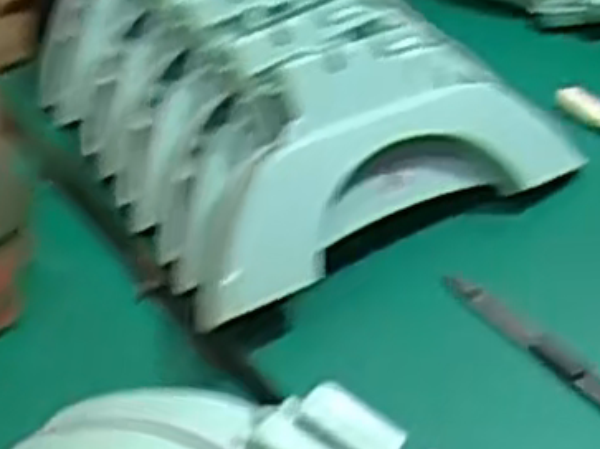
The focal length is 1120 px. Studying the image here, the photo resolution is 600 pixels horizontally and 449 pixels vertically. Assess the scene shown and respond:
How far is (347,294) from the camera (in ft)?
1.941

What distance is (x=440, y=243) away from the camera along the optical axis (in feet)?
2.102

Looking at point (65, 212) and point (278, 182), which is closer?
point (278, 182)

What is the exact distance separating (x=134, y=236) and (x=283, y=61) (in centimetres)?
13.2

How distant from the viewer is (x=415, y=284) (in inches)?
23.99

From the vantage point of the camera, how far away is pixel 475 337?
575 mm

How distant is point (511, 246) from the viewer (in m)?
0.655

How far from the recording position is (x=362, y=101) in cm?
60.2

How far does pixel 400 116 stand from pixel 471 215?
0.078 metres

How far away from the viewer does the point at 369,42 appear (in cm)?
61.4

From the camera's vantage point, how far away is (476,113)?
25.42 inches

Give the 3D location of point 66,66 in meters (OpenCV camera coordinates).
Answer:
(-0.153, -0.103, 0.745)

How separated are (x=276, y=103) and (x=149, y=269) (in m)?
0.121

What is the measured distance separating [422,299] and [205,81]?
0.176 m

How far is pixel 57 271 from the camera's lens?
63.1 centimetres

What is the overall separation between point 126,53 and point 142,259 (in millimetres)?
137

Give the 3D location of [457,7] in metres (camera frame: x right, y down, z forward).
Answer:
(0.112, -0.154, 0.806)

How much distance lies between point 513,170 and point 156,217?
20.8 centimetres

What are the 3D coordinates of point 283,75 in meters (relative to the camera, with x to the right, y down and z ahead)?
(-0.009, -0.080, 0.607)
